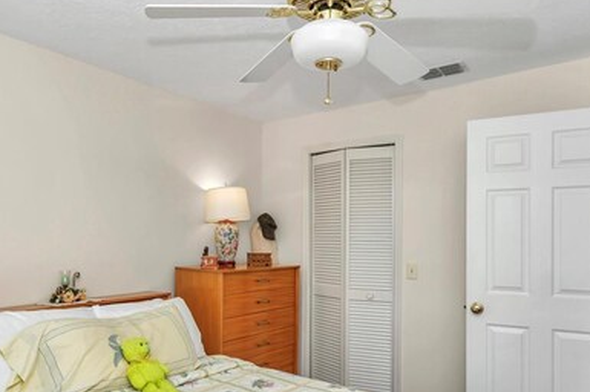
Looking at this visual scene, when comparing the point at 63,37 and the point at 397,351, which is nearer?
the point at 63,37

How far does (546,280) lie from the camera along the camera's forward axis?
278 centimetres

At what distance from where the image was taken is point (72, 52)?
106 inches

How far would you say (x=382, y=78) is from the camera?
3258 millimetres

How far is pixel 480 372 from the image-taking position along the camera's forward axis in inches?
113

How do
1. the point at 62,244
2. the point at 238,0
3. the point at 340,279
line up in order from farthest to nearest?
the point at 340,279 > the point at 62,244 > the point at 238,0

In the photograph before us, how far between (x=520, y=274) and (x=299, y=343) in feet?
6.29

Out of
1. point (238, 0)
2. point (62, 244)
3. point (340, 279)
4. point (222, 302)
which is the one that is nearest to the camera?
point (238, 0)

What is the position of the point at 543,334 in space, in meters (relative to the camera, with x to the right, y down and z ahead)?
(1.42, 0.81, 2.77)

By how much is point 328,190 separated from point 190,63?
1644 mm

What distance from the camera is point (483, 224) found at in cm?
293

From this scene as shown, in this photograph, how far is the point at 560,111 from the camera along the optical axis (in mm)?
2992

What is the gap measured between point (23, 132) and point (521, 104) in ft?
10.0

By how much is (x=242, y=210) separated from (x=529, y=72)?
212 cm

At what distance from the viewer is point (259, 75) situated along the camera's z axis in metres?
2.08

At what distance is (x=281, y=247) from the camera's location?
4.20m

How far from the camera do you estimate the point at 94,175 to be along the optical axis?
2859 mm

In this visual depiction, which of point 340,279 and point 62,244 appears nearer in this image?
point 62,244

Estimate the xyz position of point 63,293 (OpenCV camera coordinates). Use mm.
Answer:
(-1315, 552, 2525)

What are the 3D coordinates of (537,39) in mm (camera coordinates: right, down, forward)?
(1288, -832, 2709)

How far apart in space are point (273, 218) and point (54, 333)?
2451 millimetres

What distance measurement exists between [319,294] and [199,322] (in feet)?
3.80

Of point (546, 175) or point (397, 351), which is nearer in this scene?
point (546, 175)
